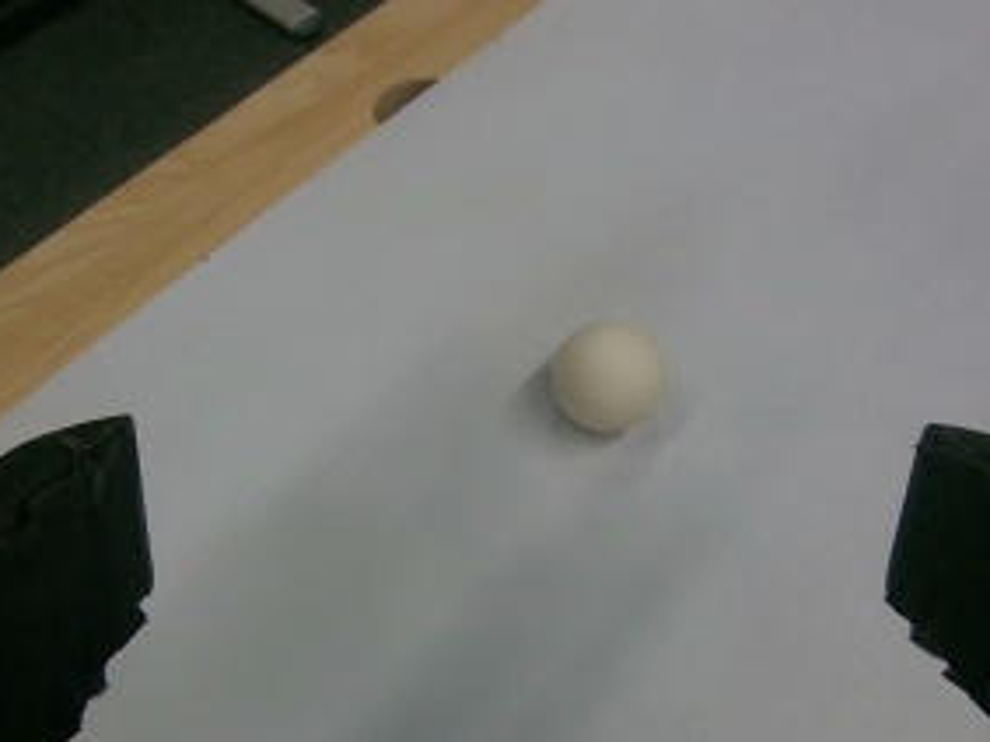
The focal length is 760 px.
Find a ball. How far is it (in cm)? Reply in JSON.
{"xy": [610, 376], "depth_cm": 25.8}
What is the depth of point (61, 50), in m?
1.546
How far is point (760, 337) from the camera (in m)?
0.301
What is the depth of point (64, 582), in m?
0.073
